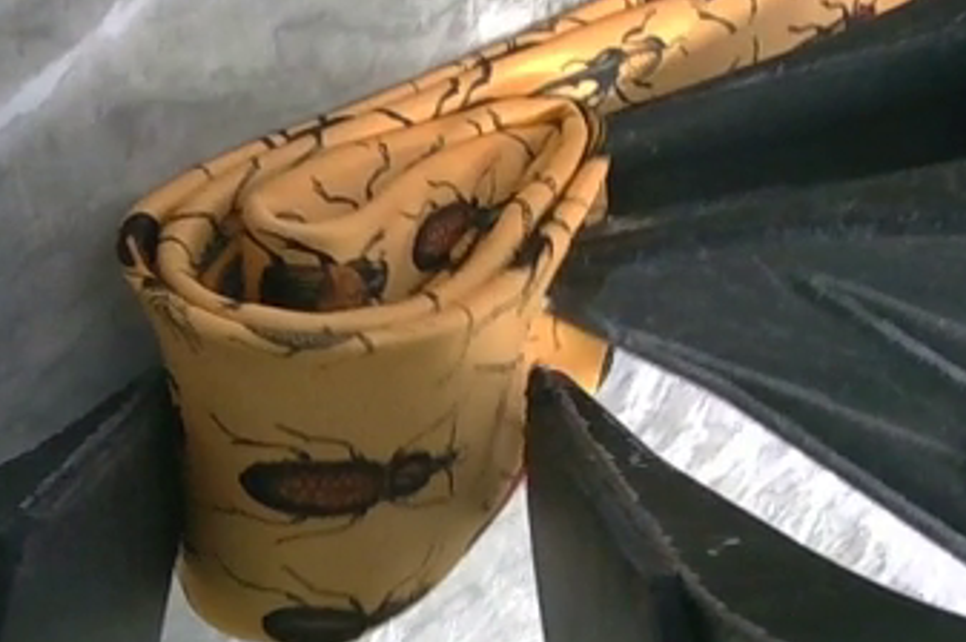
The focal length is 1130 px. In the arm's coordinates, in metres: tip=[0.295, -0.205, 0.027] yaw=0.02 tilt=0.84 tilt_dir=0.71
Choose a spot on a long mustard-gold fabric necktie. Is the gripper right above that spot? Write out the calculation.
Long mustard-gold fabric necktie: at (339, 279)
Where the gripper would land: (353, 389)
Error right in the picture ≈ -0.006 m
Error up in the picture ≈ 0.019 m
Picture right, in the arm's axes = (cos(yaw), sin(yaw)) = (cos(0.02), sin(0.02)) = (1.000, 0.020)
Picture up, in the arm's axes = (-sin(yaw), cos(yaw)) = (-0.020, 1.000)
Move = error right · picture right + error up · picture up = -0.006 · (1.000, 0.020) + 0.019 · (-0.020, 1.000) = (-0.006, 0.019) m
Target = tip + move = (0.295, -0.205) + (-0.006, 0.019) = (0.289, -0.186) m
Distance to move = √((-0.006)² + 0.019²) = 0.01992 m
Lined up (within 0.02 m)? 0.01992 < 0.02, so yes
